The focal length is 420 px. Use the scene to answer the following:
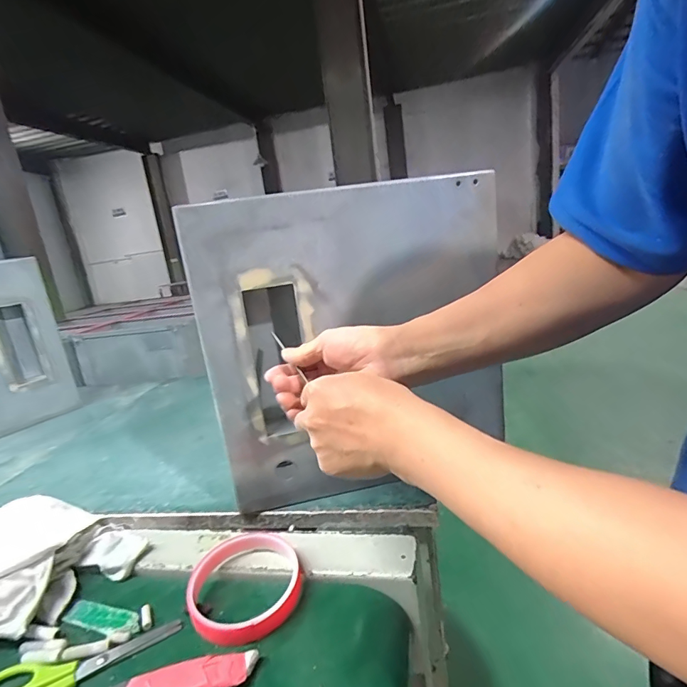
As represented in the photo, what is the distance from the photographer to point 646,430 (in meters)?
1.55

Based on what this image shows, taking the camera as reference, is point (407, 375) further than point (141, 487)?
No

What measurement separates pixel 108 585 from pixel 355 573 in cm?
21.7

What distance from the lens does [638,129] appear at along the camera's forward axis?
248 millimetres

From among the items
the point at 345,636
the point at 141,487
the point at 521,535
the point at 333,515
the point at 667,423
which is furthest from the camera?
the point at 667,423

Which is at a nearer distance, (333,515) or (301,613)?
(301,613)

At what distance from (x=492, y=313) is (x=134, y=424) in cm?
67.0

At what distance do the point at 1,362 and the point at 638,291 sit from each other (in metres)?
0.96

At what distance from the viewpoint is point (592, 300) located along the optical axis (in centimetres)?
31.4

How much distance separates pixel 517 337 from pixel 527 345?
15 millimetres

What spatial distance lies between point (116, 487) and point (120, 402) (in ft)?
1.25

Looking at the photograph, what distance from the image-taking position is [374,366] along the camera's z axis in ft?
1.06

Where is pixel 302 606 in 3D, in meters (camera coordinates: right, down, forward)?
(-0.030, 0.196, 0.317)

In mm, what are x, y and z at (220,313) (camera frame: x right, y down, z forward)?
(-115, -28, 398)

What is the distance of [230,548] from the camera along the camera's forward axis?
361mm

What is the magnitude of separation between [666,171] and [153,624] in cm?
46.0

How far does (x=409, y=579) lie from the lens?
0.32 meters

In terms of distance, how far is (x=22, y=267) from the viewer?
0.80 meters

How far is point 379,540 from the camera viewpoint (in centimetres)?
36.6

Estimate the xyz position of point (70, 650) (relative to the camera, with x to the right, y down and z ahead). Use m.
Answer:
(-0.197, 0.221, 0.306)

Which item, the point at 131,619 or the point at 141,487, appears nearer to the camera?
the point at 131,619

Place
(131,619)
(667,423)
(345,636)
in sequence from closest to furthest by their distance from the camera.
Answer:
1. (345,636)
2. (131,619)
3. (667,423)

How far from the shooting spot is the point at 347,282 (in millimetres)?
412
